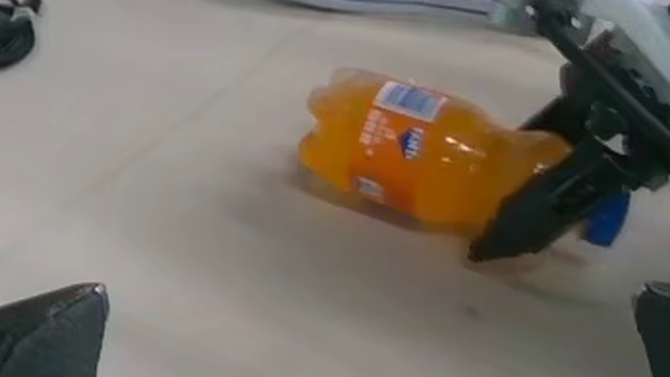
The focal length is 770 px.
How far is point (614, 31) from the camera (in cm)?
28.2
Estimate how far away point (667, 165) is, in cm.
29.6
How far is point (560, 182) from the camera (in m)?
0.31
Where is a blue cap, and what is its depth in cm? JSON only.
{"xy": [609, 215], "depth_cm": 32.1}
